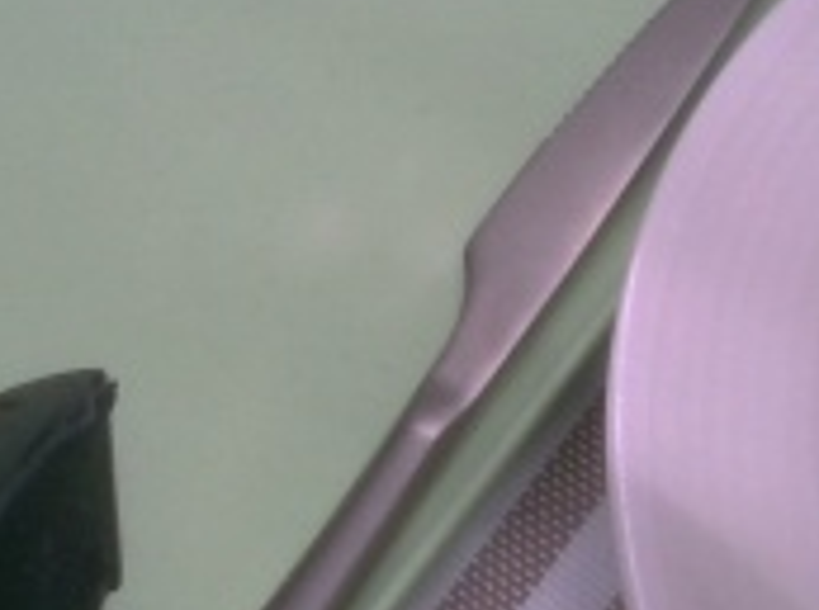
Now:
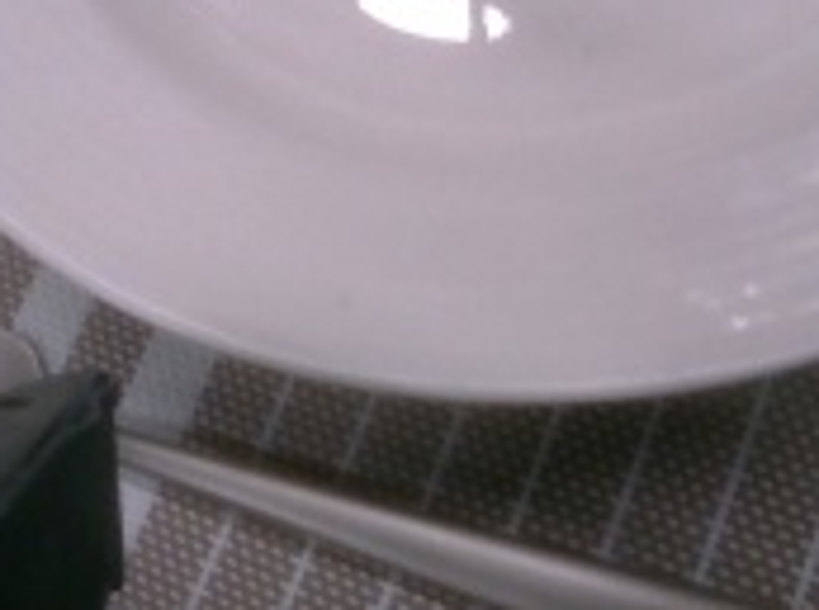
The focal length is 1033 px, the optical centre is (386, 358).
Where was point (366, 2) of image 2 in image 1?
out of view
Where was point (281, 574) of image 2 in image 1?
out of view
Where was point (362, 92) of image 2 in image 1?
out of view
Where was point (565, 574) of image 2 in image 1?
out of view
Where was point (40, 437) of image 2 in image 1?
on the gripper
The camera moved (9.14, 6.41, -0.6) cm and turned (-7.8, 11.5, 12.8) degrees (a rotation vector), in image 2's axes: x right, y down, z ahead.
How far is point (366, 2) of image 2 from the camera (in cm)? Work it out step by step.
Match in image 1: out of view, so can't triangulate
Depth ≈ 17.0 cm
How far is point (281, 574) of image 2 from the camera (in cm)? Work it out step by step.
Match in image 1: out of view, so can't triangulate
Depth ≈ 16.9 cm
